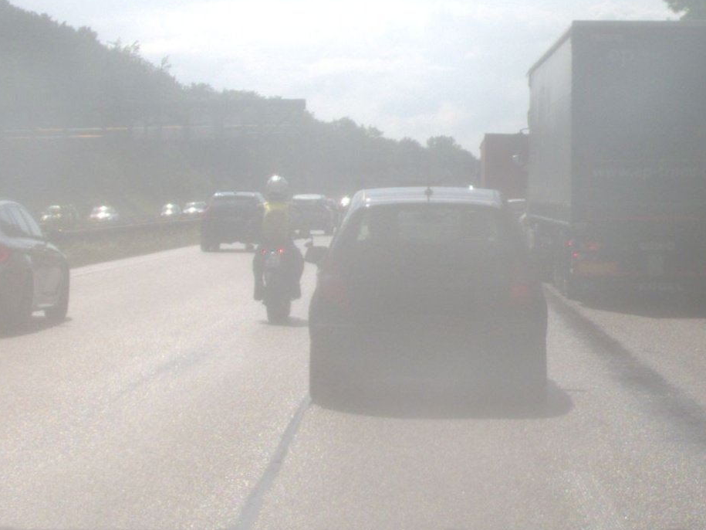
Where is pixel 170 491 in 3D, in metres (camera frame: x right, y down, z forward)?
(-0.92, 1.14, 13.47)

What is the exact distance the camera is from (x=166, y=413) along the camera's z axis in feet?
59.4

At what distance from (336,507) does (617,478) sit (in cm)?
197

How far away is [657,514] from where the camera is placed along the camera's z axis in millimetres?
12737

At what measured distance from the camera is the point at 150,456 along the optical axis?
1585 cm

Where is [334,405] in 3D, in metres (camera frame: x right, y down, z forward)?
(-0.13, 0.99, 18.81)

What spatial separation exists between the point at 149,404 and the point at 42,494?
5548 millimetres

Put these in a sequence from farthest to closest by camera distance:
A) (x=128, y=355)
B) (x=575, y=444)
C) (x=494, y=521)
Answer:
(x=128, y=355), (x=575, y=444), (x=494, y=521)

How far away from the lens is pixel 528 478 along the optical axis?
557 inches

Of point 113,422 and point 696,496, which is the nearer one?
point 696,496

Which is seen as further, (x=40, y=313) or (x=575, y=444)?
(x=40, y=313)

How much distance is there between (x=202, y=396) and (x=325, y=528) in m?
7.58

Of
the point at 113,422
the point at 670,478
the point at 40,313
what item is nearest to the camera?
the point at 670,478

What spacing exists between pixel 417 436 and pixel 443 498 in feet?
11.5

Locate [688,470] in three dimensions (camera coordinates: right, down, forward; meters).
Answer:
(1.84, 1.12, 14.42)

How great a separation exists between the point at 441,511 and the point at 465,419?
215 inches

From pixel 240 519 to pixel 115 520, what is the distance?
586 millimetres

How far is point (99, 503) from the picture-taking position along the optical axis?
43.0 feet

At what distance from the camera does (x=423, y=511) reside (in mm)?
12865

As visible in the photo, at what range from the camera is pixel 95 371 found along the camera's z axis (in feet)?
74.0

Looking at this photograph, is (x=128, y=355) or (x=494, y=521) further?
(x=128, y=355)

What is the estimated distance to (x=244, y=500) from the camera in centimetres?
1342

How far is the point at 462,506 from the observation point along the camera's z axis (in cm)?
1265
